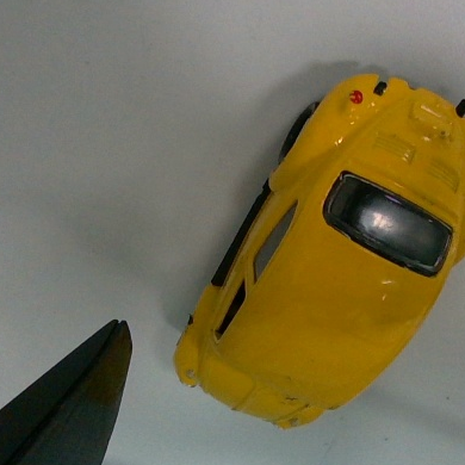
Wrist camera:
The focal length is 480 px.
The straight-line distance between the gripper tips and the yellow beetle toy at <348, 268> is 16 millimeters.
